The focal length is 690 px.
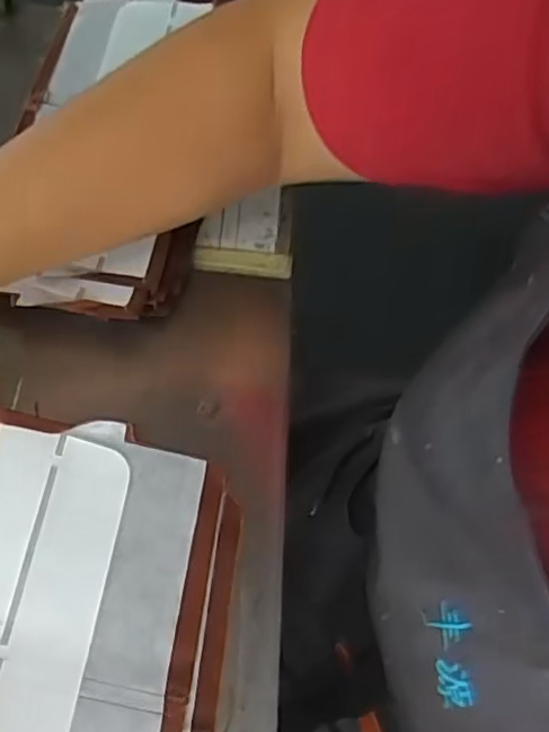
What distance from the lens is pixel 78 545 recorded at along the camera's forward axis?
30.1 centimetres

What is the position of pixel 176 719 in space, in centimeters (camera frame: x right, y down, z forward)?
(-4.0, 14.9, 26.9)

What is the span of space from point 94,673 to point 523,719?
16.3cm

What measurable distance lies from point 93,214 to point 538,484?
0.218 m

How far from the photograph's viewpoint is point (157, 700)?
0.886 ft

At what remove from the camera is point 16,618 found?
0.276 m

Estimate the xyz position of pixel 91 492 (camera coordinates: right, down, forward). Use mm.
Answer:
(-88, 60, 317)

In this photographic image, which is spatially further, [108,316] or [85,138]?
[108,316]

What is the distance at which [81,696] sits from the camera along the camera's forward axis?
26.3 centimetres

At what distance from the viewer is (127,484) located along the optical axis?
0.322 meters

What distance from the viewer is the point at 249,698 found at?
0.284 meters

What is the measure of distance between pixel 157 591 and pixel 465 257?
0.343 metres

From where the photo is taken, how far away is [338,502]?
470 mm

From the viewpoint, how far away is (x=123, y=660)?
276 millimetres

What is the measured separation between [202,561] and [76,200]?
17.4 cm

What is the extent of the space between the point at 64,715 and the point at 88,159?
0.240 m

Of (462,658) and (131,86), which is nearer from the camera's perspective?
(462,658)

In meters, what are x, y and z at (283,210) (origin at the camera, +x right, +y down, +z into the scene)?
(0.001, -0.090, 0.446)

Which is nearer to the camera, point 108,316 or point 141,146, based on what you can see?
point 141,146

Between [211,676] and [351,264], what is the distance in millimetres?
328

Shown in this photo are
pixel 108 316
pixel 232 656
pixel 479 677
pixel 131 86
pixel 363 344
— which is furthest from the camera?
pixel 363 344

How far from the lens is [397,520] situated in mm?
310

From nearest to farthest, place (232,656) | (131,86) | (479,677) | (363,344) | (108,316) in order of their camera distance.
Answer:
(479,677), (232,656), (131,86), (108,316), (363,344)
